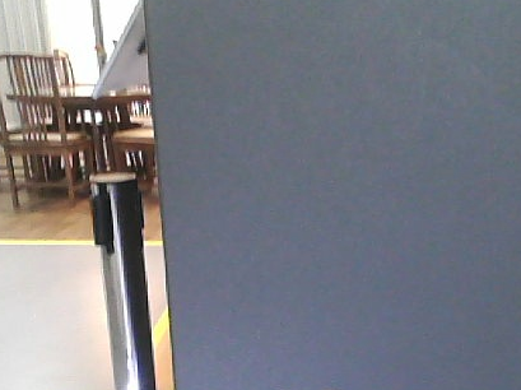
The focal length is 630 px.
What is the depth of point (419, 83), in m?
0.452
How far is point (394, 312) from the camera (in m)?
0.512
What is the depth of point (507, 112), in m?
0.454
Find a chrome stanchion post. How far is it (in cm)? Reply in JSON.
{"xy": [116, 199], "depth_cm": 83.7}
